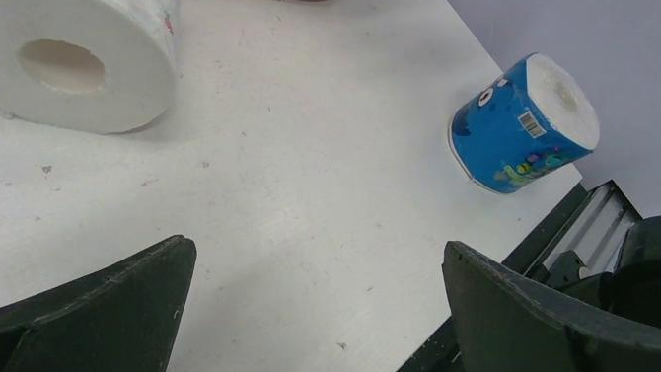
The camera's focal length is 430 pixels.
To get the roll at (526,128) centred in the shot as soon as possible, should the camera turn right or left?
right
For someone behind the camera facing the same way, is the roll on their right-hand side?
yes
